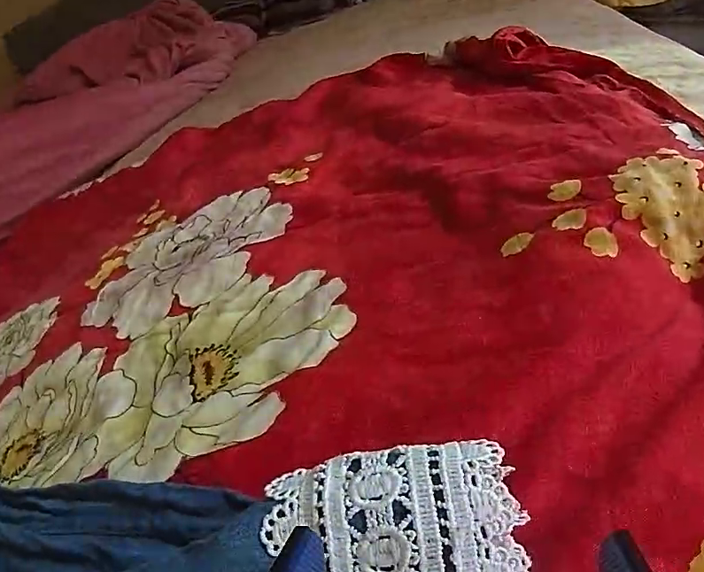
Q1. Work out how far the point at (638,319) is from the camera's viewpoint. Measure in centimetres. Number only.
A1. 18.9

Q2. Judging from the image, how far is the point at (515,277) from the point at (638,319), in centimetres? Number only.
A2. 5.7

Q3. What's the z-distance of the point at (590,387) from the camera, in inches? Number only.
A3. 6.8

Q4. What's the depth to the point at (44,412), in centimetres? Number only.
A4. 31.3

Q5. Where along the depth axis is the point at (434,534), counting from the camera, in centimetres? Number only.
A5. 12.2

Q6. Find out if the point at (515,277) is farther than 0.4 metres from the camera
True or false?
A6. False.

